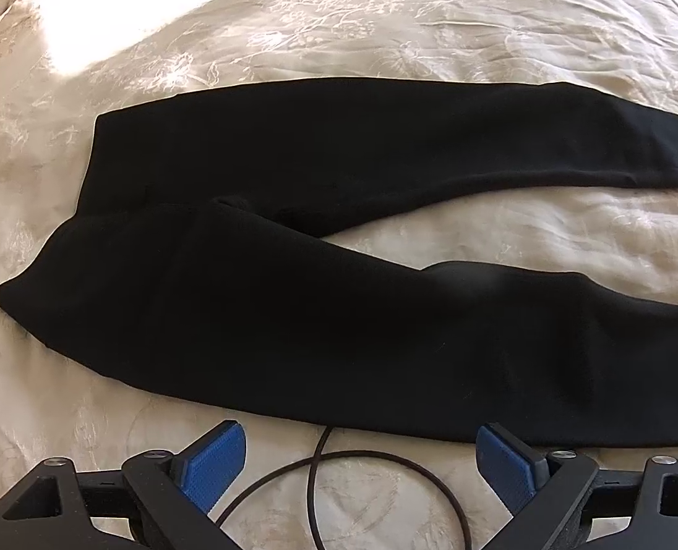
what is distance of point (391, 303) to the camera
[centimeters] 30.7 centimeters.
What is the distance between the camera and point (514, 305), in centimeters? 30.2 centimeters.
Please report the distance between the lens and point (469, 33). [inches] 18.6 inches.
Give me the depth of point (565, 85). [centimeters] 39.0 centimeters.
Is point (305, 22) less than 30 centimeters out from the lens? Nope.
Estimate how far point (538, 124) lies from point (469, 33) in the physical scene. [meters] 0.177 meters.
